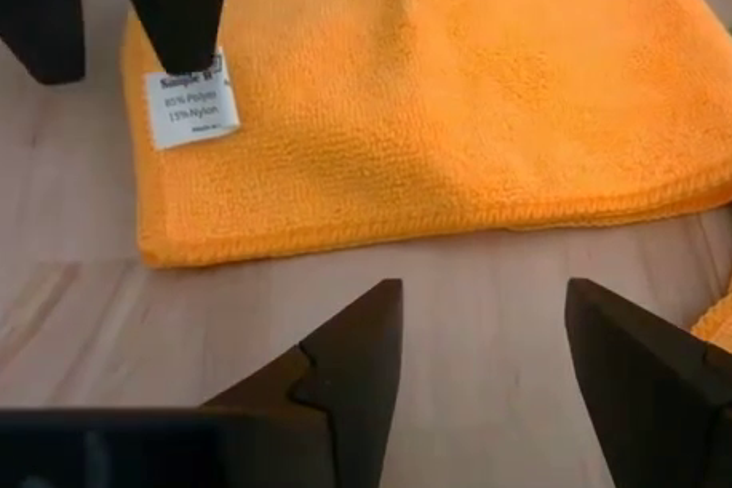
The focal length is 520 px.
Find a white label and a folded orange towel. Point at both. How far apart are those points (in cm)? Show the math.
White label: pixel (194, 98), depth ≈ 14.2 cm
Folded orange towel: pixel (448, 79), depth ≈ 15.9 cm
Gap across the image ≈ 7.0 cm
Depth gap = 15.9 − 14.2 = 1.7 cm
Total distance = √(gap across the image² + depth gap²) = √(7.0² + 1.7²) = 7.2 cm
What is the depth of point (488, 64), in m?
0.17
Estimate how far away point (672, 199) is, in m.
0.15
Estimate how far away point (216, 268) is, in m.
0.13
